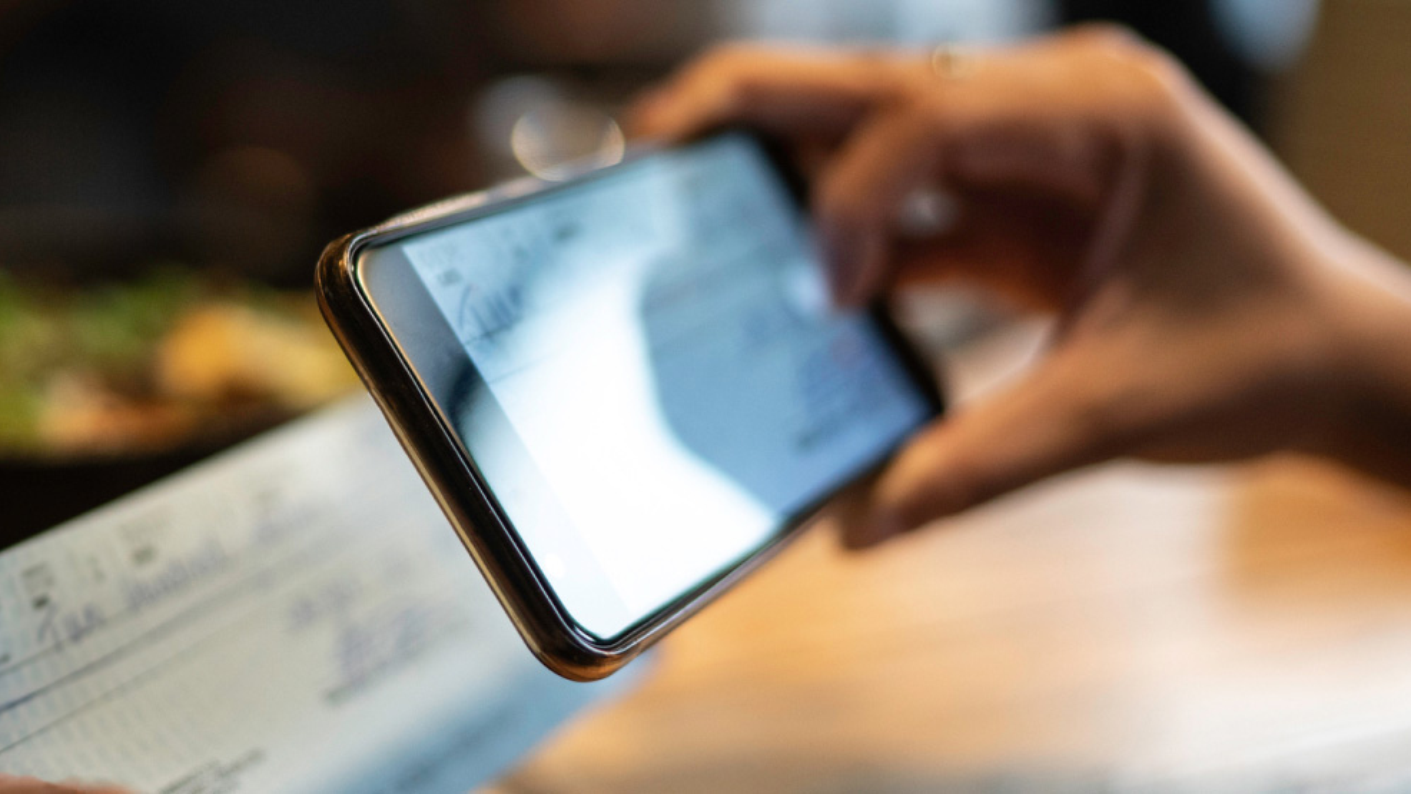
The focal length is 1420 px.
### How far are the smartphone at pixel 623,385 and the spot at pixel 1400,437 from each other (cm)?
21.2

### How far are the spot at pixel 1290,395 and the spot at pixel 1134,116 from each other (cm)?
7.9

### Let me know whether the smartphone is farther from the camera than 20cm.
yes

### Can you tell if the spot at pixel 1290,395 is more than 16cm away from the camera?
yes

### Estimate the camera's range to the spot at pixel 1171,312. (in cm)
35.2

### I want to know how far the spot at pixel 1134,116 is from the camera. (in cm)
35.2

### I need to know if the spot at pixel 1400,437 is closer than 80cm to the camera.
yes

